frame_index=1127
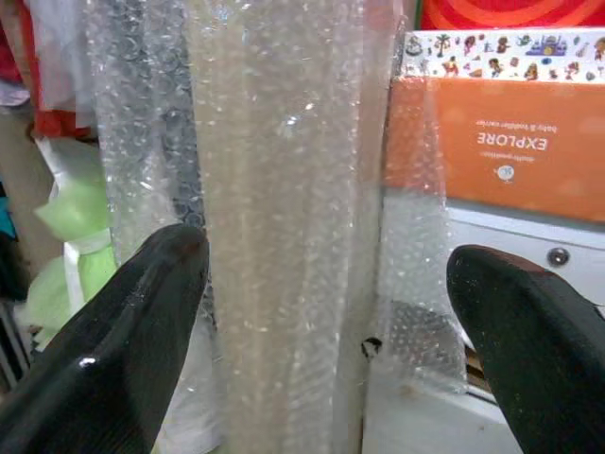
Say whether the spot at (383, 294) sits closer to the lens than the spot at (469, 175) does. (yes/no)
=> no
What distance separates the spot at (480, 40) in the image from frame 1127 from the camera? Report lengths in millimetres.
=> 422
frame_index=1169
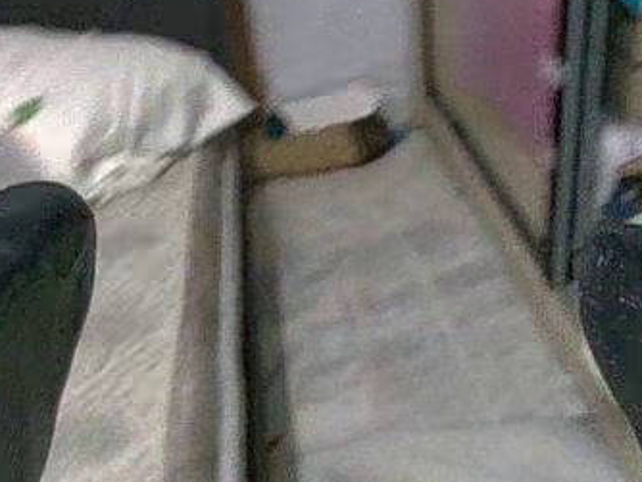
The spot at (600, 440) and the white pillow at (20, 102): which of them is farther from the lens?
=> spot at (600, 440)
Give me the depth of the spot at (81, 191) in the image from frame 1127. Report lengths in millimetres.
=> 673
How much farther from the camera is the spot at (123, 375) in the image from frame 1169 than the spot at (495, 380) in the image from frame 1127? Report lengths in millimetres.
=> 623
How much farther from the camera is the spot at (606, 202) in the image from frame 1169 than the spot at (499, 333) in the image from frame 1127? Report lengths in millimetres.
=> 978
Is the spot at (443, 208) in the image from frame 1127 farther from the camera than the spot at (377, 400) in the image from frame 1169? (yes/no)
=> no
